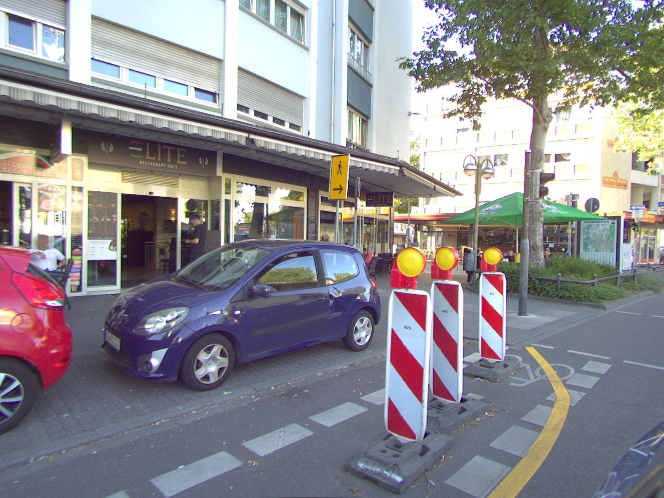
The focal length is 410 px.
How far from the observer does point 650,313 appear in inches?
362

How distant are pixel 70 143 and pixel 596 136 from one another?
32812mm

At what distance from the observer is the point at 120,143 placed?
8.76 meters

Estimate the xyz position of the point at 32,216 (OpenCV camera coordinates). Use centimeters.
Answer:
(-581, -61, 769)

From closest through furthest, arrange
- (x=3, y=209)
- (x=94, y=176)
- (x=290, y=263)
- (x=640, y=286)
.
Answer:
1. (x=290, y=263)
2. (x=94, y=176)
3. (x=3, y=209)
4. (x=640, y=286)

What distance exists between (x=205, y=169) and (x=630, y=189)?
33.2 meters

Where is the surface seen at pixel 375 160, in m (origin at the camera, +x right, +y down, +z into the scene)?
(1.19, -2.37, 11.52)

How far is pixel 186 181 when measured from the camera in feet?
34.9

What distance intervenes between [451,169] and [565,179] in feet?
26.5

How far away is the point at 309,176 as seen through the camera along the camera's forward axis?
44.3ft

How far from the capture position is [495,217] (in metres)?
17.2

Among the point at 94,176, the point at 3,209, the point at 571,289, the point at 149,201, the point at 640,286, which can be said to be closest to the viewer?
the point at 94,176

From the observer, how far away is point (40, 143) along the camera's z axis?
25.4 ft

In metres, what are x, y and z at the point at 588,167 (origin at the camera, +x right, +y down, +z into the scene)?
(18.02, -5.56, 29.95)

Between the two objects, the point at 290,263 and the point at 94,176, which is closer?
the point at 290,263

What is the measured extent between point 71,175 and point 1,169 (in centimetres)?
114

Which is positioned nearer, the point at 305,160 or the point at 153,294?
the point at 153,294

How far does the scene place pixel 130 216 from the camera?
18.0m

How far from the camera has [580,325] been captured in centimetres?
787

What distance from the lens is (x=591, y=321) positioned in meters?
8.30

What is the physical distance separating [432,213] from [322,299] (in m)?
28.8

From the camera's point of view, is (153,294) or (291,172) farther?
(291,172)

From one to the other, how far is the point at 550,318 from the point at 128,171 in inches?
385
